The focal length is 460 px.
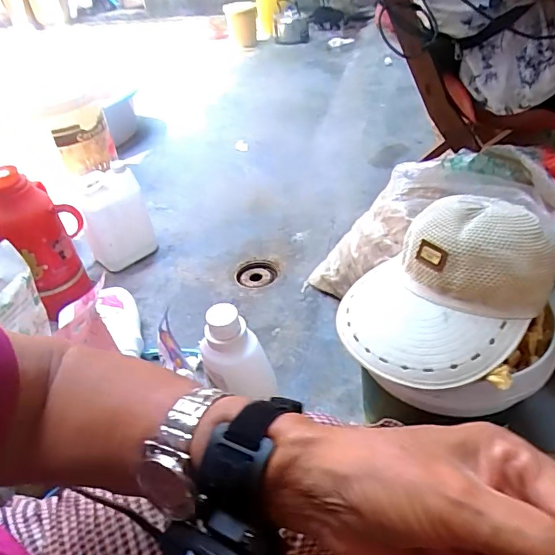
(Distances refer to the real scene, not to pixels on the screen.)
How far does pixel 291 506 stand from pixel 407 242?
0.48m

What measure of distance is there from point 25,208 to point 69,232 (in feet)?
0.64

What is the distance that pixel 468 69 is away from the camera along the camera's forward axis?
89.6cm

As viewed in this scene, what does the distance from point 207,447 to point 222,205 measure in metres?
1.36

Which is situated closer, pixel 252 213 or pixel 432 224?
pixel 432 224

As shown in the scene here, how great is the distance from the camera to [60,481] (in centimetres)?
27.9

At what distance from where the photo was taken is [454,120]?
40.07 inches

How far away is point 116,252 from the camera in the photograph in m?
1.29

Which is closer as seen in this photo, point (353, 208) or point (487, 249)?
point (487, 249)

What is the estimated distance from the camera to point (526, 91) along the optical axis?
849mm

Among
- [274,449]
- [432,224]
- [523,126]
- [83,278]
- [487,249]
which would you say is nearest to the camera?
[274,449]

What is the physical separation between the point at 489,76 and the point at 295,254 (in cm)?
60.9

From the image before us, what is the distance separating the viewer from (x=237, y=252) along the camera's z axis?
1.34 metres

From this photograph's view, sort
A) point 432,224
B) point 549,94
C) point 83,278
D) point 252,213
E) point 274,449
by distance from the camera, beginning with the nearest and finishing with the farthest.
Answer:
point 274,449, point 432,224, point 549,94, point 83,278, point 252,213

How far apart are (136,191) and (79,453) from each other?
3.494ft

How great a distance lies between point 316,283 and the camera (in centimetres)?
106.8

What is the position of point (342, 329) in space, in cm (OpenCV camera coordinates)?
(8.8, 7.0, 62.2)

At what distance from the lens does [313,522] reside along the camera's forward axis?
20.6 cm

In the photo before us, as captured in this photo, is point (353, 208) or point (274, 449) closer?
point (274, 449)

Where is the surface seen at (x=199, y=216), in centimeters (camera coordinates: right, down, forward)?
(-25.4, -19.9, 149.2)

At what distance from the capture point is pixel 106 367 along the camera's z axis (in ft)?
0.92

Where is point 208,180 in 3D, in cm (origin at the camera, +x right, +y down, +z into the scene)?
(-25.3, -35.5, 168.3)

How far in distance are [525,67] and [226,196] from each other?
0.99 metres
